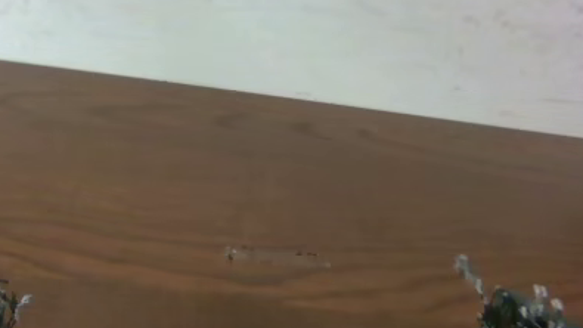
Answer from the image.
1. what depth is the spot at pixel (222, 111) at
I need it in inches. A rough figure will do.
Roughly 22 inches.
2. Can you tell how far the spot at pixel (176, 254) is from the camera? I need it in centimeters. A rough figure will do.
Looks like 34 centimeters.
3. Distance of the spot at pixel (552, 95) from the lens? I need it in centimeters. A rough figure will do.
66 centimeters, roughly.
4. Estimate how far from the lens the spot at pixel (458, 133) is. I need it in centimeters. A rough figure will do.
It's roughly 63 centimeters from the lens.
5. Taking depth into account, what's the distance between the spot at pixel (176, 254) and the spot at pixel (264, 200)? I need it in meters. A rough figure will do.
That's roughly 0.11 meters.
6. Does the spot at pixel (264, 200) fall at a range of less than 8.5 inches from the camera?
Nope.
